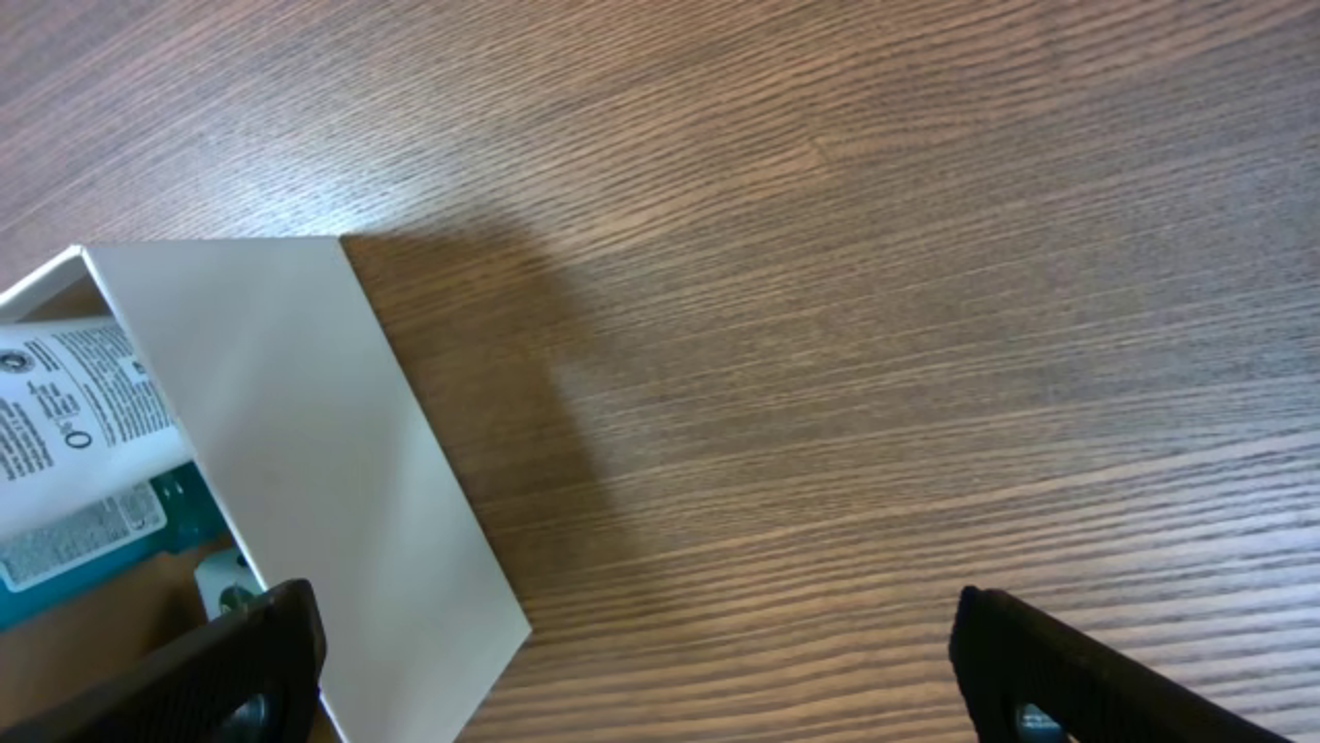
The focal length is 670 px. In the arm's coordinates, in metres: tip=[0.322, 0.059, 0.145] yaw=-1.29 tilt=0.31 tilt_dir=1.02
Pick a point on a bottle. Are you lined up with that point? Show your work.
Bottle: pixel (62, 558)
Going straight down, the gripper lands at: (747, 382)
Gap right in the picture ≈ -0.233 m
Gap up in the picture ≈ -0.060 m
Picture right, in the arm's axes = (cos(yaw), sin(yaw)) = (cos(-1.29), sin(-1.29)) = (0.277, -0.961)
Picture up, in the arm's axes = (-sin(yaw), cos(yaw)) = (0.961, 0.277)
Move = gap right · picture right + gap up · picture up = -0.233 · (0.277, -0.961) + (-0.060) · (0.961, 0.277) = (-0.122, 0.207) m
Target = tip + move = (0.322, 0.059) + (-0.122, 0.207) = (0.200, 0.266) m
Length of the move = √((-0.122)² + 0.207²) = 0.240 m
Lined up (within 0.02 m)? 0.240 ≥ 0.02, so no
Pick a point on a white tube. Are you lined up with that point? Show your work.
White tube: pixel (89, 434)
Going straight down, the gripper lands at: (747, 382)
Gap right in the picture ≈ -0.173 m
Gap up in the picture ≈ -0.002 m
Picture right, in the arm's axes = (cos(yaw), sin(yaw)) = (cos(-1.29), sin(-1.29)) = (0.277, -0.961)
Picture up, in the arm's axes = (-sin(yaw), cos(yaw)) = (0.961, 0.277)
Move = gap right · picture right + gap up · picture up = -0.173 · (0.277, -0.961) + (-0.002) · (0.961, 0.277) = (-0.050, 0.166) m
Target = tip + move = (0.322, 0.059) + (-0.050, 0.166) = (0.272, 0.225) m
Length of the move = √((-0.050)² + 0.166²) = 0.173 m
Lined up (within 0.02 m)? 0.173 ≥ 0.02, so no
